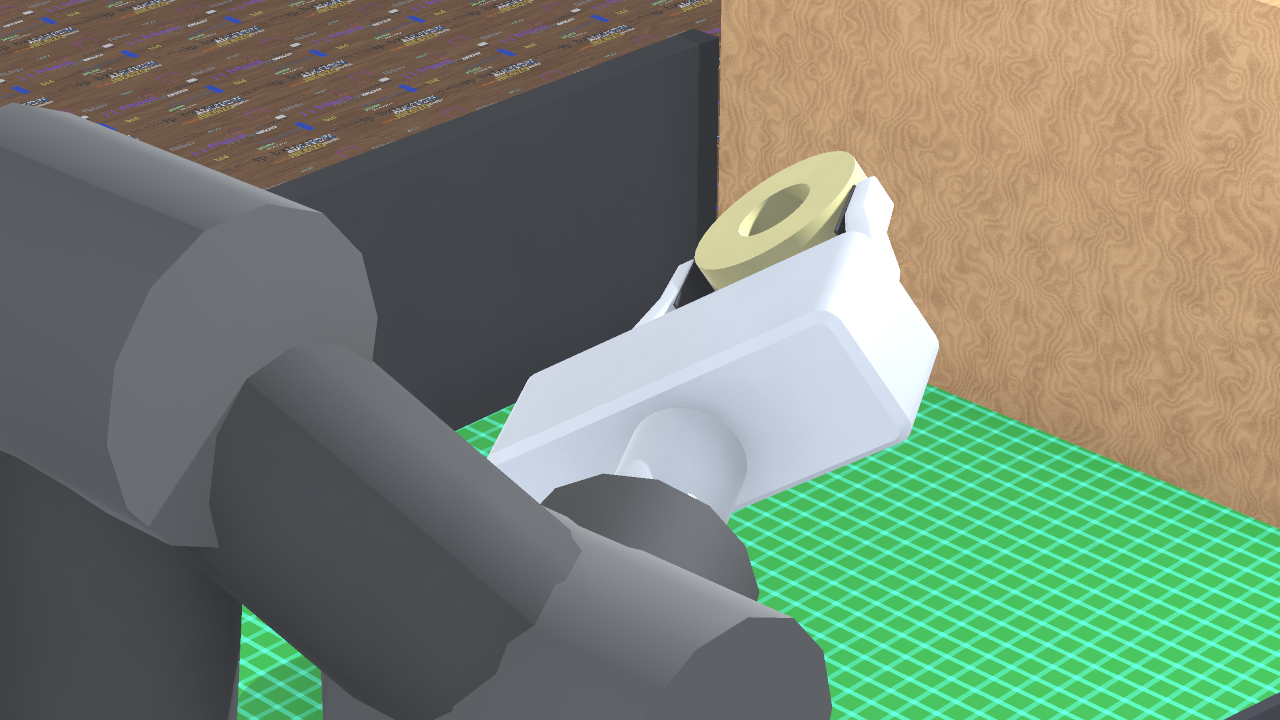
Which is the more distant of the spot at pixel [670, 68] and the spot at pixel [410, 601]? The farther one is the spot at pixel [670, 68].
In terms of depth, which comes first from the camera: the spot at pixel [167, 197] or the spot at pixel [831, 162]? The spot at pixel [167, 197], by the look of it.
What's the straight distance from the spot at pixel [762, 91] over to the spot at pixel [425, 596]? It comes to 90.5 centimeters.
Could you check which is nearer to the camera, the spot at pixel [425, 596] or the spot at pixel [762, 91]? It looks like the spot at pixel [425, 596] is nearer.
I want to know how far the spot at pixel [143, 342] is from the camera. Depth: 91.0 centimeters.
